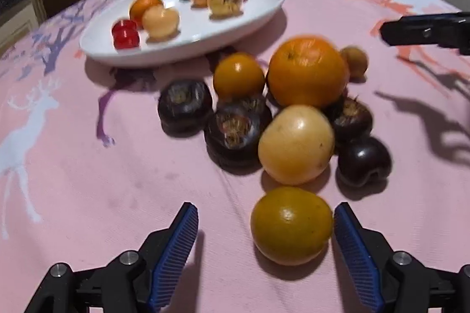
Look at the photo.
Operator: Would the small yellowish-orange fruit seen at (x=291, y=225) make it through a 20 millimeters-wide passage?
Robot: no
Operator: At what distance from the camera does the small yellowish-orange fruit seen at (x=291, y=225) appear?
Robot: 100 millimeters
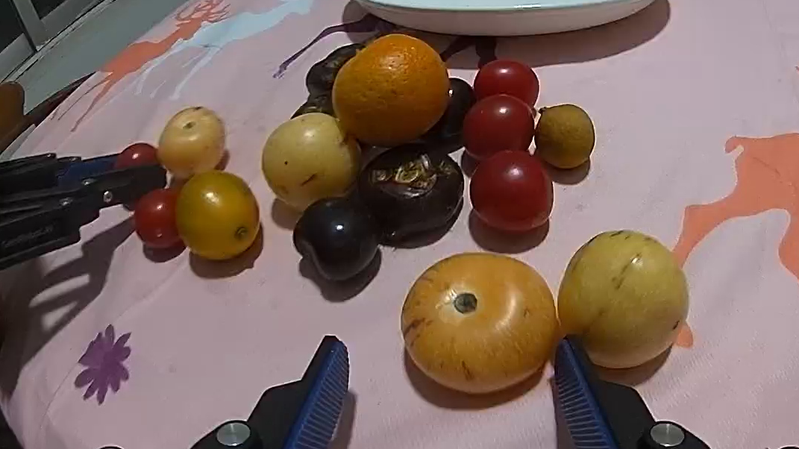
Operator: Would the orange-yellow fruit seen at (x=478, y=321) make it through a 30 millimeters-wide passage?
Robot: no
Operator: At what distance from the camera does the yellow fruit seen at (x=623, y=298) appear?
Robot: 110 millimeters
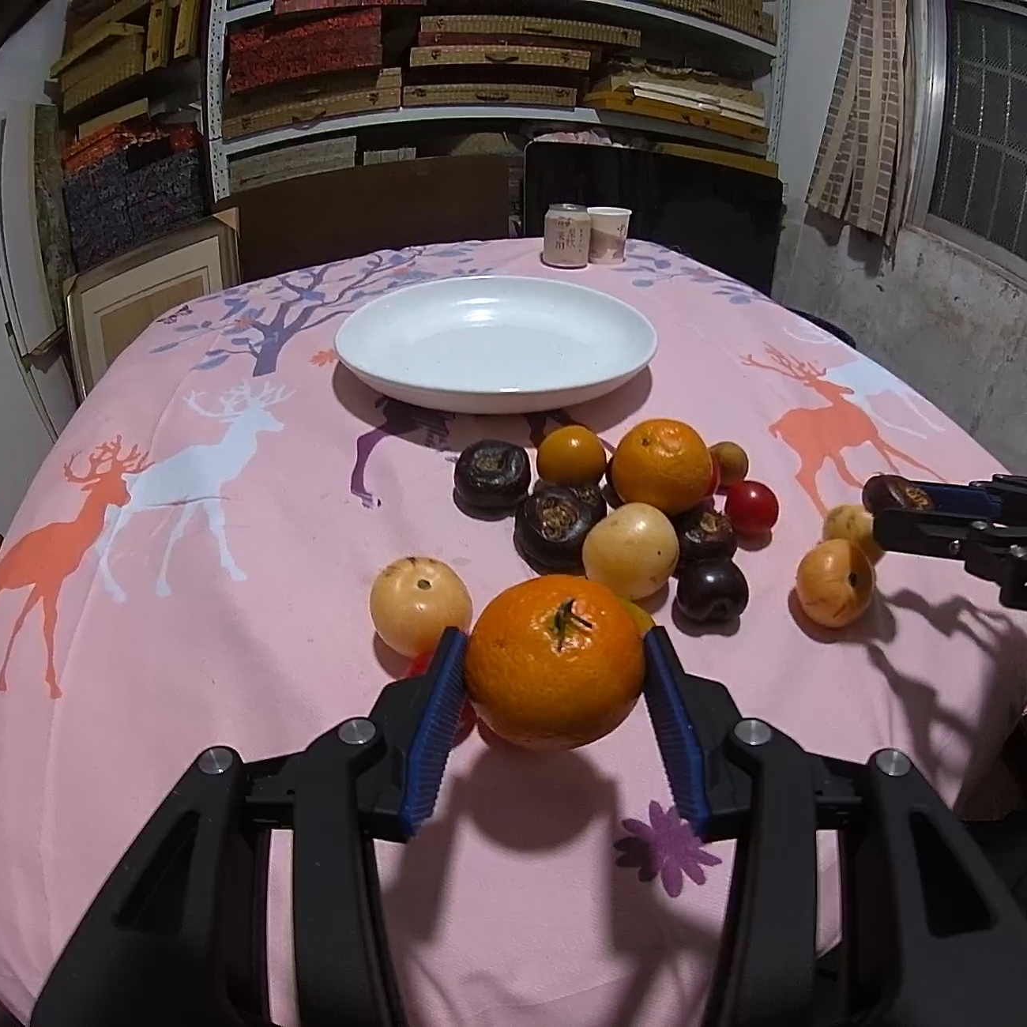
Operator: Would the orange tangerine seen at (x=557, y=660) make it through a 80 millimeters-wide passage?
Robot: yes
Operator: At what distance from the camera does the white plate seen at (x=495, y=352) appear?
Robot: 380 millimeters
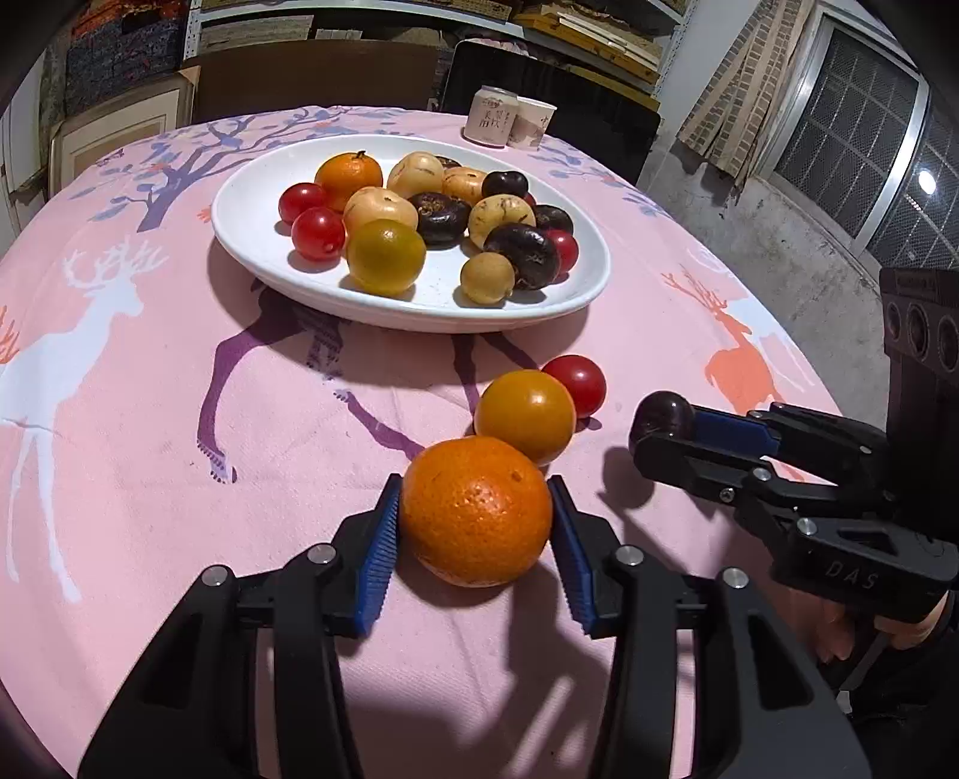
Operator: Would the orange seen at (x=477, y=510) make it through a 60 millimeters-wide passage?
Robot: yes
Operator: At what distance from the camera does the orange seen at (x=477, y=510) appear?
Robot: 89 millimeters
